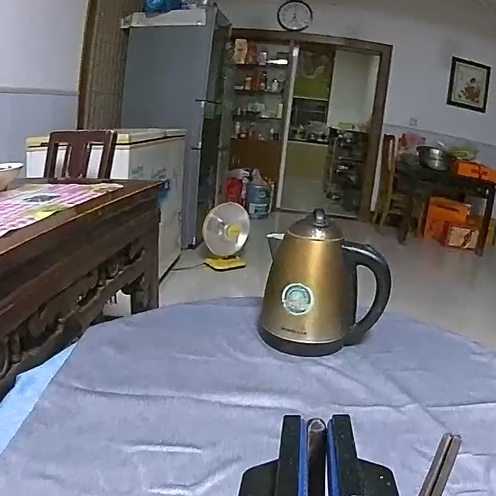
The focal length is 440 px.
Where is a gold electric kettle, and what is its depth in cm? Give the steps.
Position in the image: (311, 285)
Edges: (319, 355), (333, 223)
Apparent size = √((333 − 319)² + (355 − 223)²) = 133 px
Actual size ≈ 21.6 cm
Depth = focal length × actual size / apparent size = 440 × 21.6 / 133 = 71.5 cm
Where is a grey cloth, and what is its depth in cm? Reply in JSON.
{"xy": [163, 403], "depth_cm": 56.1}
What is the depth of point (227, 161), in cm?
396.5
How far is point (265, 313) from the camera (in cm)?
74.9
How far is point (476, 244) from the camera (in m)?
4.193
